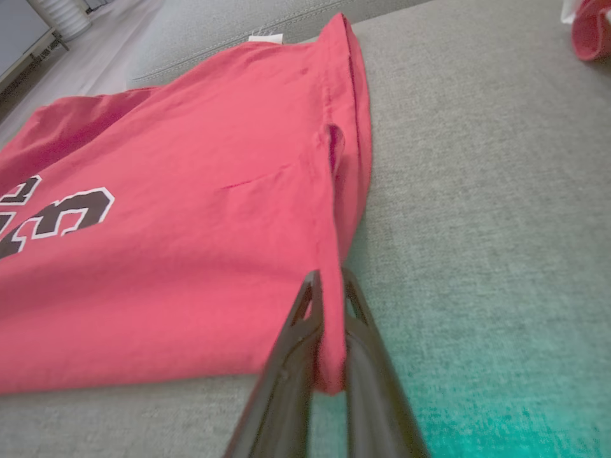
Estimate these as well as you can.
Which of these is closer to the viewer: pixel column 97, row 182 or pixel column 207, row 387? Tell me briefly. Answer: Looks like pixel column 207, row 387.
Could you estimate how far pixel column 253, row 23 is from the camera, in inches? Tell me briefly. Answer: Roughly 16.7 inches from the viewpoint.
Find the depth of pixel column 219, row 393. Use inches. Tell me briefly. Answer: Somewhere near 3.9 inches.
